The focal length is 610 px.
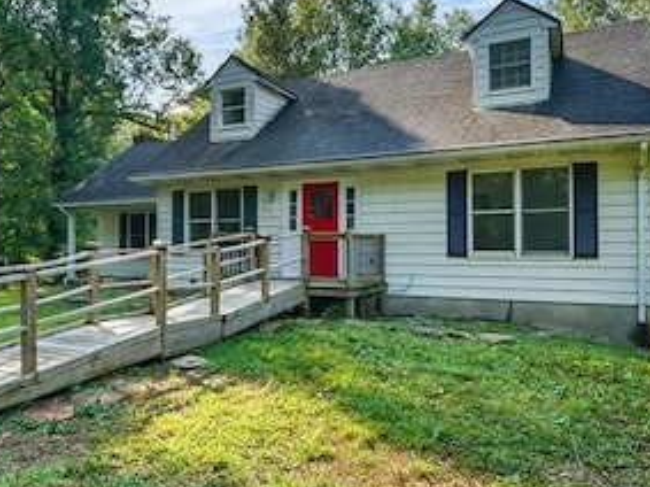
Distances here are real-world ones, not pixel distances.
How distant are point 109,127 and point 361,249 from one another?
17.0 m

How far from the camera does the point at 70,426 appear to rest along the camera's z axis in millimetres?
4825

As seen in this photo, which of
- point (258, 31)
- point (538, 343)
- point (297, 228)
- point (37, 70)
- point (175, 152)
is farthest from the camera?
point (258, 31)

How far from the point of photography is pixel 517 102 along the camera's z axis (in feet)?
34.1

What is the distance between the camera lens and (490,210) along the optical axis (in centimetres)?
987

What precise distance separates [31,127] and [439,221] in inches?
698

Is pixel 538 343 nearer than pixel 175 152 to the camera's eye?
Yes

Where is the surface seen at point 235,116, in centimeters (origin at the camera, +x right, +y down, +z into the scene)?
(-198, -270, 1331)

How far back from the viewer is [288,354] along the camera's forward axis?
6.76 meters

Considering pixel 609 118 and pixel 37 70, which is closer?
pixel 609 118

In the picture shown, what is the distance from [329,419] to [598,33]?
32.2ft

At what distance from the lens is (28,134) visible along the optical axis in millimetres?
21961

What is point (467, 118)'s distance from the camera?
1055cm

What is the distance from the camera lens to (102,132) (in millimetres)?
23565

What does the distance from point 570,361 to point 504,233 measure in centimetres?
322

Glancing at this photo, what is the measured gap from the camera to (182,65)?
1028 inches

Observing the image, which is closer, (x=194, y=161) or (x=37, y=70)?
(x=194, y=161)

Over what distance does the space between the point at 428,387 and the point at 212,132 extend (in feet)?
30.4

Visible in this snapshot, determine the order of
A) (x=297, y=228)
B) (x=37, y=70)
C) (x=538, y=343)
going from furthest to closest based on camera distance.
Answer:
(x=37, y=70)
(x=297, y=228)
(x=538, y=343)

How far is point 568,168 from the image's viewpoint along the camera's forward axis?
30.5 feet

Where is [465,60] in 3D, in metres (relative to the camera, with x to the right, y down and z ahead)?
(2.74, -3.59, 12.66)

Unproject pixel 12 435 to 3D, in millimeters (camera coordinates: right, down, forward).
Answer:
(-2490, 1529, 4646)

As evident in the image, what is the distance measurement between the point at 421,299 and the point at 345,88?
18.0 ft
